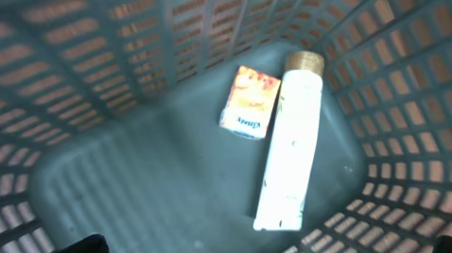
Q1. Is the orange box at <248, 109> narrow enough for a parallel gripper with a 3in stroke? (Y/N)
A1. Y

Q2. Which way does the white printed tube need to move, left or right, to be horizontally centred in the photo?
A2. left

Q3. I'm curious, is the white printed tube wider than 0.94in? (Y/N)
A3. Y

Q4. What 3D move in camera directions (left/right, up/down, forward/back) takes the white printed tube at <298, 110> to the position of the orange box at <248, 109>? (in inches)
A4. left 2.3in; up 0.0in; back 0.2in

